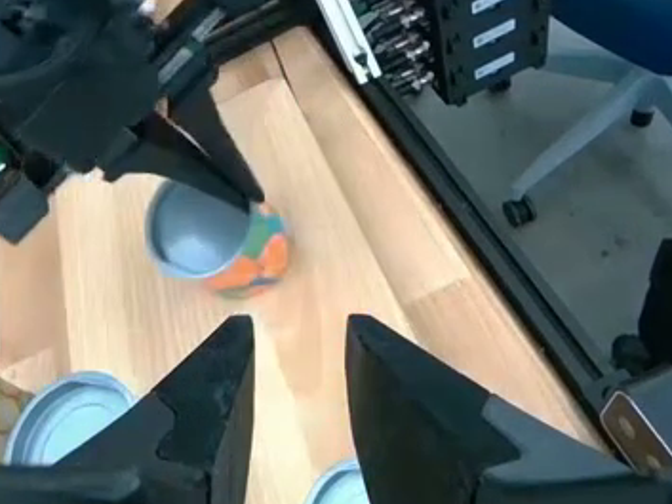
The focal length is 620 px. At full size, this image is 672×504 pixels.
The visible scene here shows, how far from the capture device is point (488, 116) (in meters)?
1.49

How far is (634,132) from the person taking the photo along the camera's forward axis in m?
1.39

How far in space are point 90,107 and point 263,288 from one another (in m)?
0.17

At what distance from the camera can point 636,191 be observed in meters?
1.31

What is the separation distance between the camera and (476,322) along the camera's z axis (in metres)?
0.38

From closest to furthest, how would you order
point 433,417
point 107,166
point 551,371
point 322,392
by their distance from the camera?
1. point 433,417
2. point 107,166
3. point 322,392
4. point 551,371

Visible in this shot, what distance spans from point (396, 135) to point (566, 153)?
96.2cm

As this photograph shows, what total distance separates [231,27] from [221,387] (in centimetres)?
53.0

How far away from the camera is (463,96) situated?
692 mm

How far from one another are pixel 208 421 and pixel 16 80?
182 mm

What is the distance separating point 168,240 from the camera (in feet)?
1.07

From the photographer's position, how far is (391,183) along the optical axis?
0.44 m

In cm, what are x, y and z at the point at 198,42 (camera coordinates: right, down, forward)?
(-6.1, -9.3, 26.5)

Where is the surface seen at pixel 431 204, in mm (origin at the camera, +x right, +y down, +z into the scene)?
(62, -33, 432)

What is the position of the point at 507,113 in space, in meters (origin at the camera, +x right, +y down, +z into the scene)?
(0.387, -0.322, 1.487)

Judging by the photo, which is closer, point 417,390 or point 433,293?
point 417,390

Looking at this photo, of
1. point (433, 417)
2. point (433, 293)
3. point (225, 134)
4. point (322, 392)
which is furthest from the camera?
point (433, 293)

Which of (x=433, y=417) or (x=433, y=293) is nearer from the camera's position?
(x=433, y=417)

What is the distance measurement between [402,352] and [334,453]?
0.23 m

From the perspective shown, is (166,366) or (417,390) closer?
(417,390)

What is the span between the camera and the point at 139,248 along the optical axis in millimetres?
401

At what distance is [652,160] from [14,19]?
1.35m

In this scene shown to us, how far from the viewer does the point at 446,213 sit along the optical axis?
0.43m
